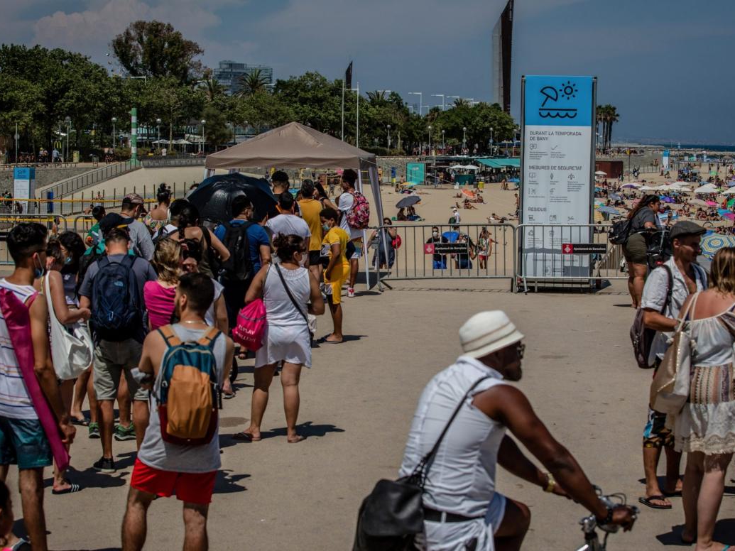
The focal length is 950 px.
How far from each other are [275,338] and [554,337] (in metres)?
5.56

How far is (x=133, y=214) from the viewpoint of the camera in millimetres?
9454

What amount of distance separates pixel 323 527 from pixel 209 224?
544 cm

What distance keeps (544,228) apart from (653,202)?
2698 mm

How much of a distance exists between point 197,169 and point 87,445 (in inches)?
2733

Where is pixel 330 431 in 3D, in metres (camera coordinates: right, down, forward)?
(-0.31, 1.30, 7.93)

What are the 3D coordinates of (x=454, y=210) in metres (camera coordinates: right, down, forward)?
(4.02, -3.01, 43.98)

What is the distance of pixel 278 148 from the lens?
1588cm

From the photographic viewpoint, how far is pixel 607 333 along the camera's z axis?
12144mm

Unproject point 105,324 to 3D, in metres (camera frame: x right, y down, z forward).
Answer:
(-1.78, 0.33, 6.50)

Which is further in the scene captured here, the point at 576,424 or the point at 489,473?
the point at 576,424

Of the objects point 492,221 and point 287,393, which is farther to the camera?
point 492,221

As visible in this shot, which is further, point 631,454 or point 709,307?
point 631,454

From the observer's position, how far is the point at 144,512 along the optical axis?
4.60 m

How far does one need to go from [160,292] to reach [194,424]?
2192 mm

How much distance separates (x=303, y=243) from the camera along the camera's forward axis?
7.94m

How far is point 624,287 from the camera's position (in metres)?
16.0

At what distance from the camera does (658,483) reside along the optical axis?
6.49 m

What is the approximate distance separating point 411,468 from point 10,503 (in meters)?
1.51

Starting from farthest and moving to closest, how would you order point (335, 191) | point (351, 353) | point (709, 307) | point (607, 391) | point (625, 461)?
1. point (335, 191)
2. point (351, 353)
3. point (607, 391)
4. point (625, 461)
5. point (709, 307)

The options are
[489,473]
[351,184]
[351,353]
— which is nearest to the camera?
[489,473]

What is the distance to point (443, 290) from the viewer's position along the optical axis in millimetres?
16053

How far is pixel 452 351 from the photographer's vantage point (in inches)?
438
